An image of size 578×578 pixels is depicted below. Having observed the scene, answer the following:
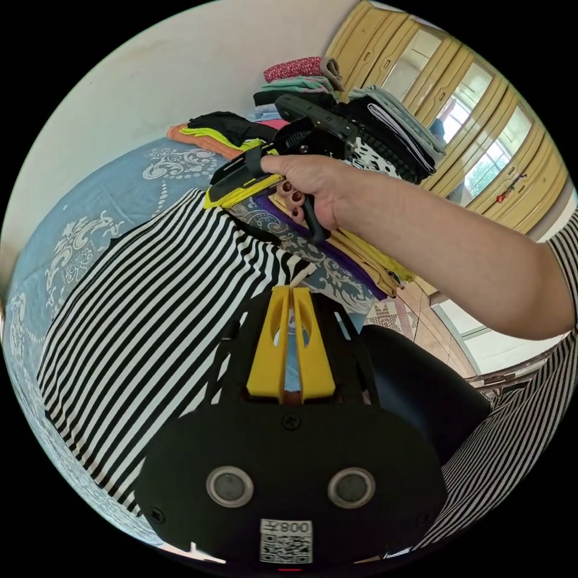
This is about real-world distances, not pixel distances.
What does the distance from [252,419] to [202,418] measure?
0.72 inches

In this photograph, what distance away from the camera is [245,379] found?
0.065 metres

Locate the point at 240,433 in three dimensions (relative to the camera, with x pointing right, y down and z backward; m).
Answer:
(-0.017, 0.046, -0.042)

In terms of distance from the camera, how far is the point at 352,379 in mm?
65

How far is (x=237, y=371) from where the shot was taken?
0.222 ft

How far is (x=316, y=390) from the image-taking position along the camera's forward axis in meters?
0.062

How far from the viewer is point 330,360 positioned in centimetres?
7.3

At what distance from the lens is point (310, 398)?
61mm

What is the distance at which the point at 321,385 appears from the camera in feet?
0.211

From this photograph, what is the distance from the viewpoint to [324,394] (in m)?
0.061

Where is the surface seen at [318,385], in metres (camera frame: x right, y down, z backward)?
(0.011, 0.038, -0.064)

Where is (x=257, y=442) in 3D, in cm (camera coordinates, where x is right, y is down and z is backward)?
(-1.1, 4.7, -4.0)

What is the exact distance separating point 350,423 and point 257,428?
31mm

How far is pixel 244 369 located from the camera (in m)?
0.069

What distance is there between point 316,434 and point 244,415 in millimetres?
25
